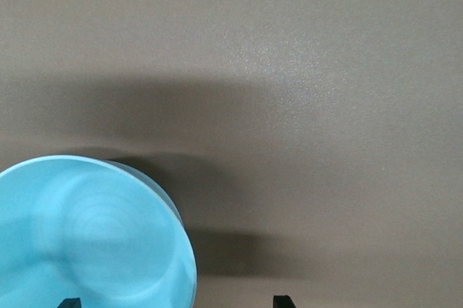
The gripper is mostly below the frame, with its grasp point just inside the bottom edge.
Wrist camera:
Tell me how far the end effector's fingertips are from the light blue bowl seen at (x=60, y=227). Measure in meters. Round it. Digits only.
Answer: 0.09
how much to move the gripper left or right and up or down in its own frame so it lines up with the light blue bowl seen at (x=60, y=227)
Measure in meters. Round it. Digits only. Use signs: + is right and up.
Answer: -0.08, 0.03
